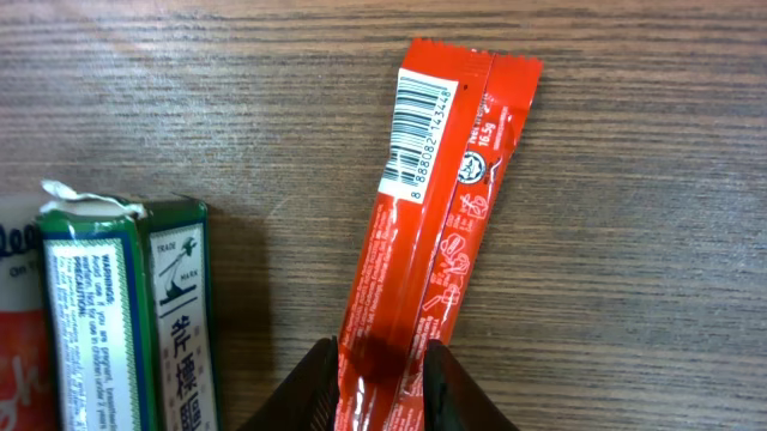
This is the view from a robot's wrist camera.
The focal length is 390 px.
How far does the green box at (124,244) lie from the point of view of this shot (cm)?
8.1 centimetres
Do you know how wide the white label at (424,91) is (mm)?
13 millimetres
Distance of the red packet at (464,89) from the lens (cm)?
9.9 centimetres
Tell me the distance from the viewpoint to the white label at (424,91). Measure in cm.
10.1 centimetres
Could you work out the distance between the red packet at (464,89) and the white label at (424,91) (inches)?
0.4 inches
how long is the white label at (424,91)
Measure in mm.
33 millimetres
